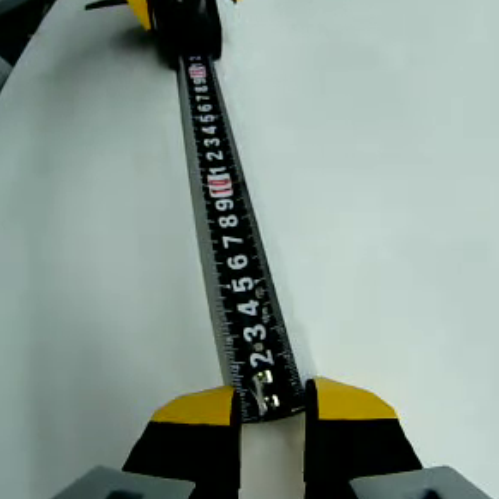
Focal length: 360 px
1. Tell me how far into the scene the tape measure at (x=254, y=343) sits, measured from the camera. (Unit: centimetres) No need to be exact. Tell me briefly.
Measured from the camera, the tape measure at (x=254, y=343) is 12 cm away.
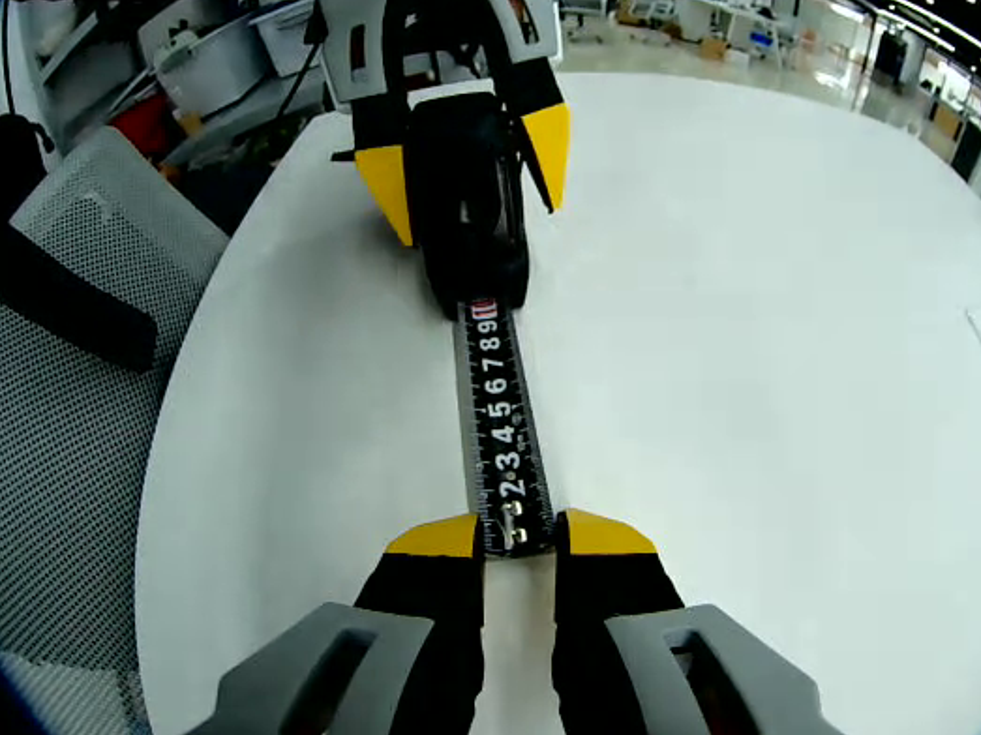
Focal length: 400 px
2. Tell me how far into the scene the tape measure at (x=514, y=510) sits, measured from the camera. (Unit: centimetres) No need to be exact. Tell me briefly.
Measured from the camera, the tape measure at (x=514, y=510) is 12 cm away.
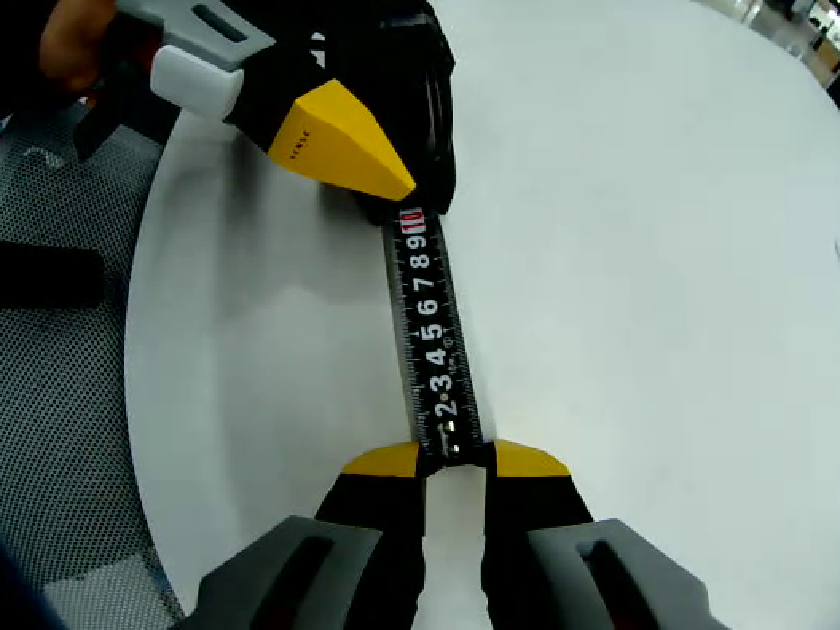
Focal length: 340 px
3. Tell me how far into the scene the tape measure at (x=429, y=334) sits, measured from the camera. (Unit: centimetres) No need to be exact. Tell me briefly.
Measured from the camera, the tape measure at (x=429, y=334) is 12 cm away.
